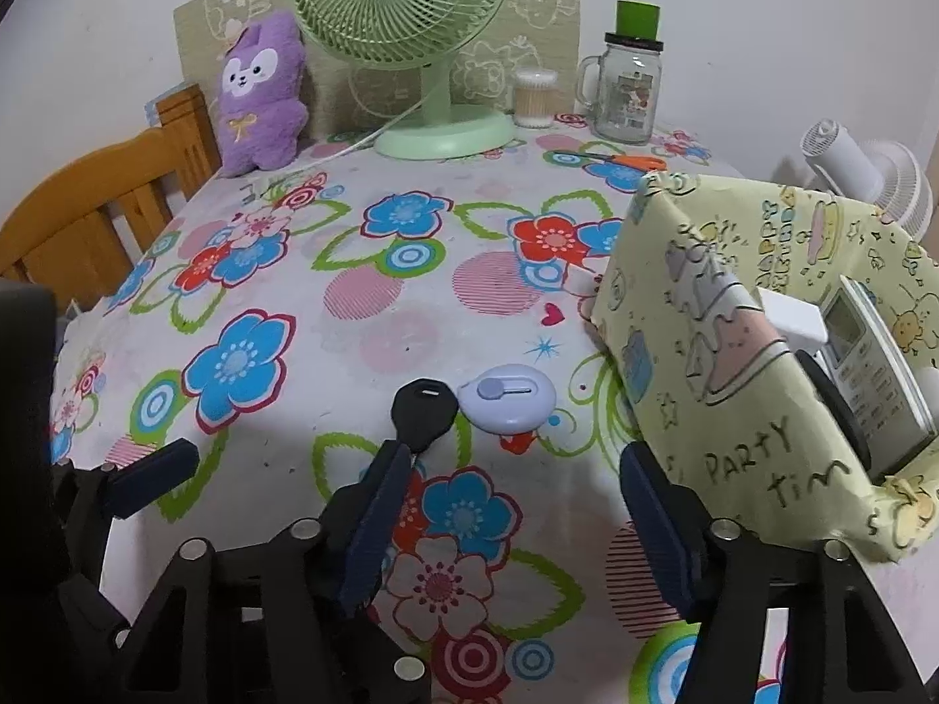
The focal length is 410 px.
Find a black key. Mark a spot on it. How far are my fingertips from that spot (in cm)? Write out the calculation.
Where the fingertips would meet: at (517, 456), depth ~ 12.9 cm
Black key: at (424, 412), depth ~ 18.3 cm
Forward = object depth - fingertip depth = 18.3 - 12.9 = 5.4 cm
Right of the fingertips ~ -4.3 cm
Down from the fingertips ~ -0.5 cm
Distance = sqrt(forward**2 + right**2 + down**2) = sqrt(5.4**2 + (-4.3)**2 + (-0.5)**2) = 6.9 cm
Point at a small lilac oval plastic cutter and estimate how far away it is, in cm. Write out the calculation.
Position in the image: (511, 398)
Edge pixels: (462, 411), (554, 388)
Span in pixels = sqrt((554 - 462)**2 + (411 - 388)**2) = 95 px
Real span ~ 4.3 cm
Depth = focal length * real span / span in pixels = 410 * 4.3 / 95 = 18.6 cm
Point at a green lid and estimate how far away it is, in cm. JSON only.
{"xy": [636, 20], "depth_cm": 33.6}
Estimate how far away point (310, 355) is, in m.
0.209
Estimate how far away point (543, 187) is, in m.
0.347
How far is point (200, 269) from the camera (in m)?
0.271
